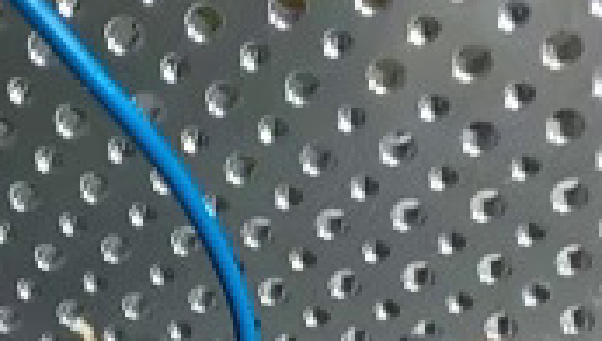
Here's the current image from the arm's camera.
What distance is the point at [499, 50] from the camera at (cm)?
24.9
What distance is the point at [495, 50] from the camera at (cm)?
24.9
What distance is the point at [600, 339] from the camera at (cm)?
29.1
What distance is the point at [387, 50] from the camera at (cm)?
25.1
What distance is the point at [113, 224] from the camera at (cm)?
28.3
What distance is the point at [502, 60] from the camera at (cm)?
25.0
